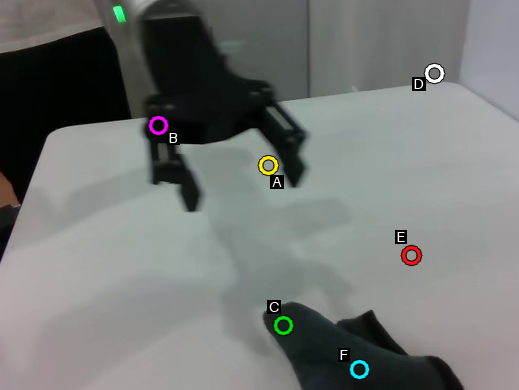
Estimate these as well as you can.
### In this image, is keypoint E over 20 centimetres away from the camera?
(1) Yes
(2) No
1

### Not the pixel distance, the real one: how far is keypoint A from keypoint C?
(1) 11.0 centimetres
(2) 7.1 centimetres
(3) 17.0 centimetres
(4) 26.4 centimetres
4

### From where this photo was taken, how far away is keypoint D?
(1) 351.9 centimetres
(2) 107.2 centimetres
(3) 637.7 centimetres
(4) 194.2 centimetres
2

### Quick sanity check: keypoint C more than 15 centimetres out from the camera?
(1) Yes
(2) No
1

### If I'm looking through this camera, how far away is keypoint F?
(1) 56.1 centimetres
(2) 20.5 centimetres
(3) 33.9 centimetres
3

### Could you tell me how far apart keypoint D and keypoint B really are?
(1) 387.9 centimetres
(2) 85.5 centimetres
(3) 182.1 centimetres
2

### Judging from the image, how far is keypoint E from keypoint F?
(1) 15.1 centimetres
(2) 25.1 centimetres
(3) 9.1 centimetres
1

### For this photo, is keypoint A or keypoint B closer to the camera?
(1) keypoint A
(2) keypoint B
2

